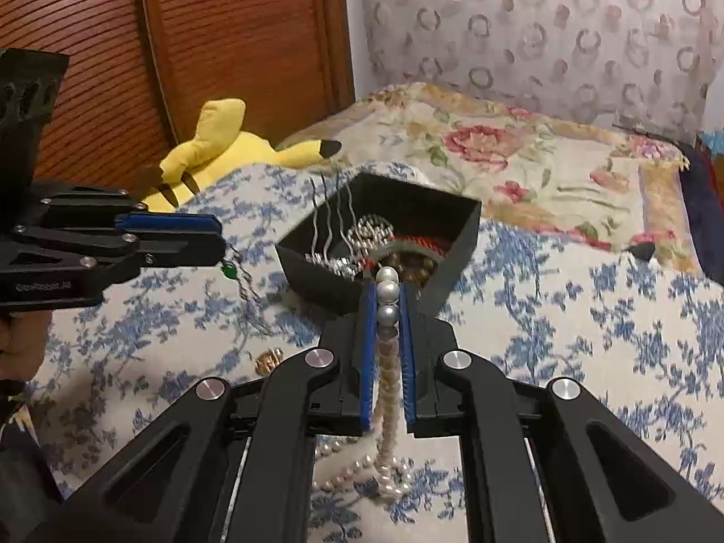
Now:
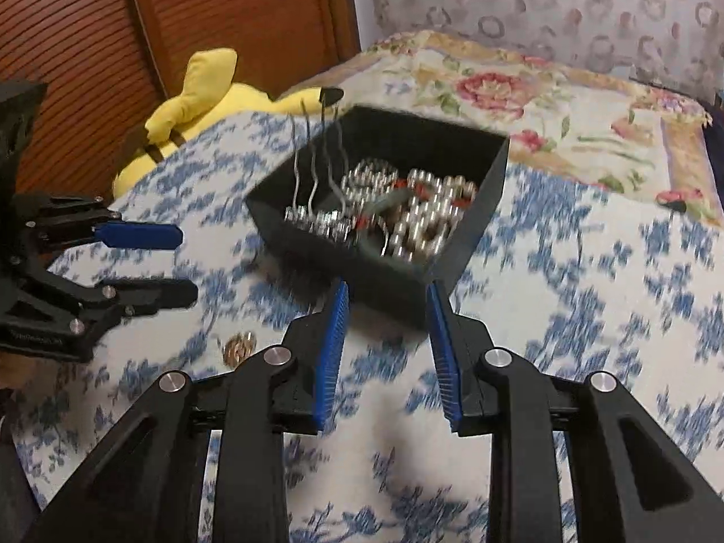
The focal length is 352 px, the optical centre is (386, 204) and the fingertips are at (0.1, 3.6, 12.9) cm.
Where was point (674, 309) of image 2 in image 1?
[615, 333]
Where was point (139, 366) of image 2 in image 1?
[177, 376]
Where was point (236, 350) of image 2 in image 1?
[266, 362]
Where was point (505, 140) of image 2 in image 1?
[478, 202]
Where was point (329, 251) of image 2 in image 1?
[342, 286]
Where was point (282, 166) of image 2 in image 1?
[305, 221]
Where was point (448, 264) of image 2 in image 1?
[431, 299]
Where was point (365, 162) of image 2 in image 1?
[366, 218]
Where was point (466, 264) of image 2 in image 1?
[445, 299]
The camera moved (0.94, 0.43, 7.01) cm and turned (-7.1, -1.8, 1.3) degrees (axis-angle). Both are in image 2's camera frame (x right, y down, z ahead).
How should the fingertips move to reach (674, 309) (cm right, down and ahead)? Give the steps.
Match in image 1: (615, 333)
Lens distortion: too large to triangulate
Estimated depth: about 16.3 cm
Right of the camera: about 18.8 cm
Down from the camera: about 6.9 cm
Offset = (right, down, depth) - fingertips = (18.8, 6.9, 16.3) - (0.1, 3.6, 12.9) = (18.7, 3.3, 3.4) cm
Between the fingers? no
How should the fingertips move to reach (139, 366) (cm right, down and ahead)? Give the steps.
Match in image 1: (177, 376)
Lens distortion: too large to triangulate
Estimated depth: about 18.0 cm
Right of the camera: about -17.3 cm
Down from the camera: about 11.3 cm
Offset = (right, down, depth) - fingertips = (-17.3, 11.3, 18.0) - (0.1, 3.6, 12.9) = (-17.4, 7.7, 5.1) cm
Between the fingers? no
